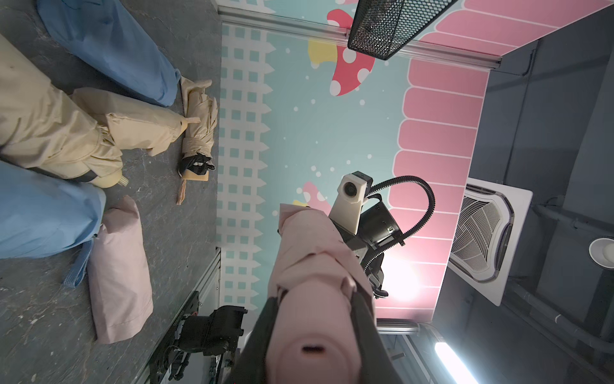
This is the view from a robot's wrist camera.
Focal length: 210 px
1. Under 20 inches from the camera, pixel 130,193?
Yes.
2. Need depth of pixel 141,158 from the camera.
Roughly 13.2 inches from the viewpoint.
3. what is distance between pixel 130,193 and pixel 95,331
That's roughly 6.7 inches.
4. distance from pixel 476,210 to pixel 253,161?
Estimated: 86.0 inches.
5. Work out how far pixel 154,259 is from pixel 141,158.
They're about 6.9 inches apart.
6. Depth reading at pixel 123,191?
It's about 11.9 inches away.
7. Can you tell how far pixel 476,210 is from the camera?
About 79.3 inches from the camera.
